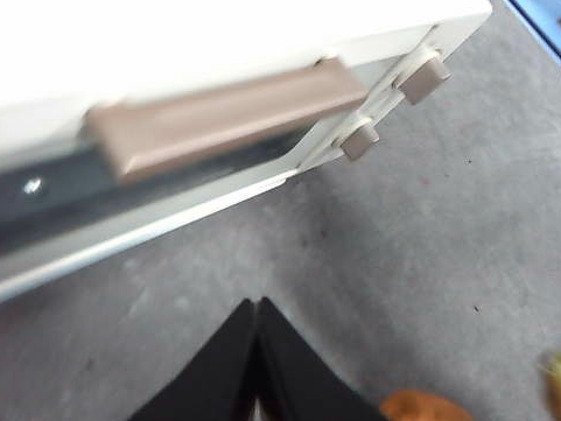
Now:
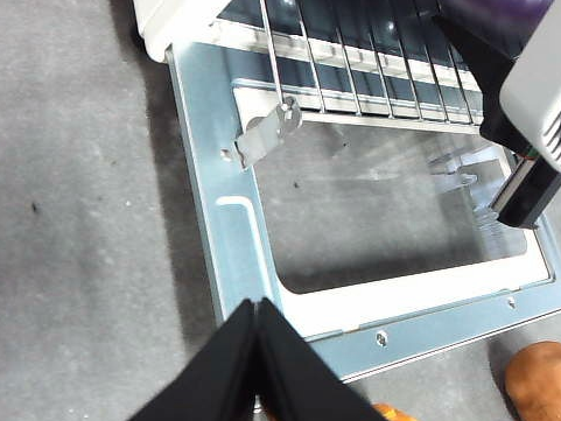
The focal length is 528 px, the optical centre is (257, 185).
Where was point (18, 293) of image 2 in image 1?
out of view
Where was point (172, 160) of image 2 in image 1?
out of view
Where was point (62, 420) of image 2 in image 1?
out of view
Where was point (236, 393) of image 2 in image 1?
on the gripper
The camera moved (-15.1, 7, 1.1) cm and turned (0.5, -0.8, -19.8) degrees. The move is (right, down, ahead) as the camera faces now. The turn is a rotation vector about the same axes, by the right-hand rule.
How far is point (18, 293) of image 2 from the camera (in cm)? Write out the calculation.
Same point in image 1: out of view, so can't triangulate
Estimated depth ≈ 21.0 cm
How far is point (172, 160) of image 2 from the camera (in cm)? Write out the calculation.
Same point in image 1: out of view, so can't triangulate
Estimated depth ≈ 27.2 cm
